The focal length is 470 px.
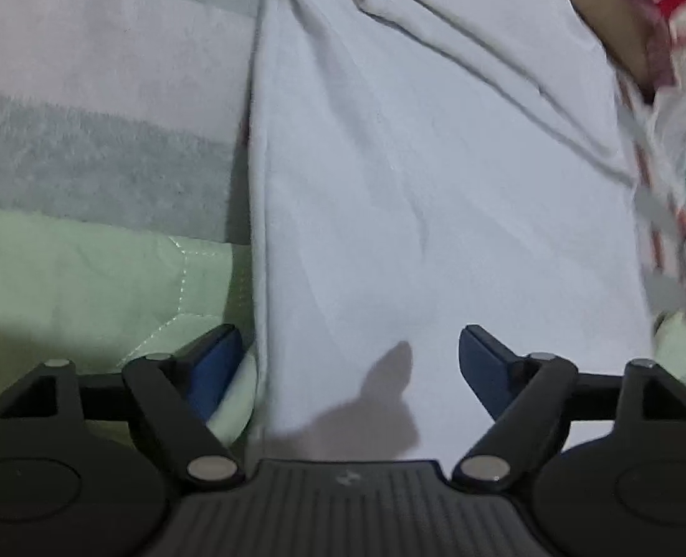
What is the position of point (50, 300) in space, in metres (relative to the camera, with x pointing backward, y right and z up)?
(-0.136, -0.100, -0.010)

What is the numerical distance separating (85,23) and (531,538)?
8.55 inches

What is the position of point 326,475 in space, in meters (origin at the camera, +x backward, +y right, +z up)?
(-0.064, -0.002, -0.029)

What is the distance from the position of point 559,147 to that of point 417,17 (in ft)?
0.625

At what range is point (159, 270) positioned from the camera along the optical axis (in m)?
0.163

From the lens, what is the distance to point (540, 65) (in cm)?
36.9

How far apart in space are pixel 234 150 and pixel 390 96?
0.332 feet

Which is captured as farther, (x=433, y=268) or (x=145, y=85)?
(x=433, y=268)

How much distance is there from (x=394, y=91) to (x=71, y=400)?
228mm

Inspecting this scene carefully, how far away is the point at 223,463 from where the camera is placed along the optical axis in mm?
66

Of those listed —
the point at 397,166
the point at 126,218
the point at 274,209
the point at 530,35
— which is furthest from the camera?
the point at 530,35

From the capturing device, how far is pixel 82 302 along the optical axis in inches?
5.64

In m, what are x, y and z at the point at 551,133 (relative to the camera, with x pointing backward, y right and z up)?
(-0.366, 0.186, 0.125)

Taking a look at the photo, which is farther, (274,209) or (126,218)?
(274,209)

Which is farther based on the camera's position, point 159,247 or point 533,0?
point 533,0

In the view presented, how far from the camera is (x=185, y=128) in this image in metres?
0.178

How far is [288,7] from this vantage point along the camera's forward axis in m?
0.210

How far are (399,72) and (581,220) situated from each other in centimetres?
23.0

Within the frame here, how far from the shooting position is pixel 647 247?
21.39 inches

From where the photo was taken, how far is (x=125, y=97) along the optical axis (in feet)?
0.533

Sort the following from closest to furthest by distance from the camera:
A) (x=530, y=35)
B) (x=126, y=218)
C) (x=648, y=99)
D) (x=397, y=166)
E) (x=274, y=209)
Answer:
(x=126, y=218), (x=274, y=209), (x=397, y=166), (x=530, y=35), (x=648, y=99)

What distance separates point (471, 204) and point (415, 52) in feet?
0.333

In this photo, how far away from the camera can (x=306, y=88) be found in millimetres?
209
